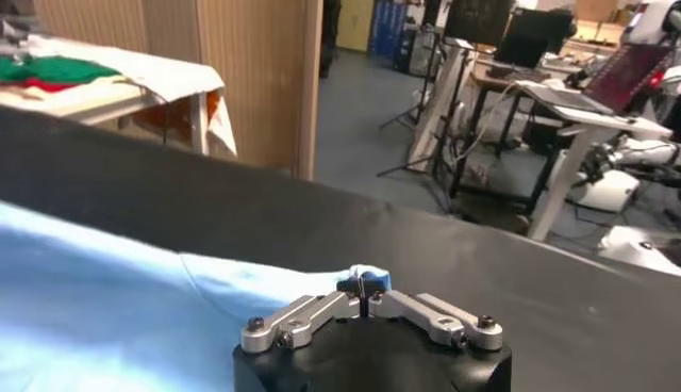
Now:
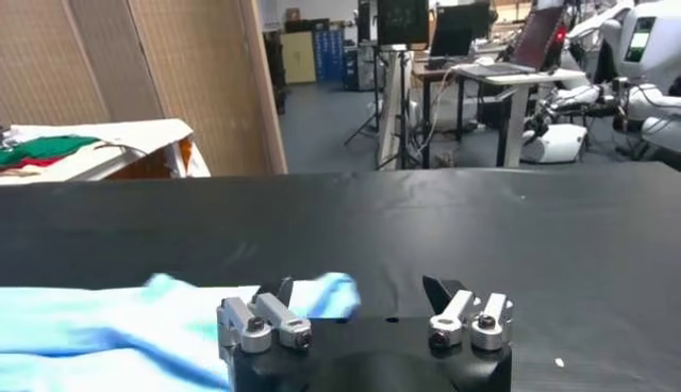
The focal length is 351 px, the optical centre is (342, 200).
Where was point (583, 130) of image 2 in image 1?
[635, 182]
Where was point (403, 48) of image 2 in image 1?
[470, 46]
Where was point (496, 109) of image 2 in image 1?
[547, 133]
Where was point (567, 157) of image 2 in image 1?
[609, 206]
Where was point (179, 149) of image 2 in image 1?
[205, 101]
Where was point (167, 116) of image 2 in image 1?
[204, 58]
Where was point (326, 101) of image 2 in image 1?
[371, 77]
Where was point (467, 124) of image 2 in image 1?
[511, 140]
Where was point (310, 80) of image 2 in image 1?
[360, 49]
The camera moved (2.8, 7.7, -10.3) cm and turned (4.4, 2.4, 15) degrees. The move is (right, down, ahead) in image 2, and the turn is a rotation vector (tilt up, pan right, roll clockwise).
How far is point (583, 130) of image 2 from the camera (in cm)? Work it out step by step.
Match in image 1: (635, 182)
Lens distortion: small
With the camera's turn undone = (635, 182) rotated by (-4.4, -2.4, -15) degrees = (598, 139)
Shift in x = 598 - 583 = 15 px
Pixels from centre = 598 - 342 = 256 px
Depth = (focal length * move right - pixels from centre * move ahead) / shift = (351 * 2.8 - 256 * (-10.3)) / 15 = (982.8 - (-2636.8)) / 15 = 3619.6 / 15 = 241.3 cm
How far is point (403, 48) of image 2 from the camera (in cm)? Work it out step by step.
Match in image 1: (470, 46)
Lens distortion: small
With the camera's turn undone = (470, 46) rotated by (-4.4, -2.4, -15) degrees = (411, 54)
Shift in x = 411 - 403 = 8 px, too small to triangulate
Depth: about 208.3 cm
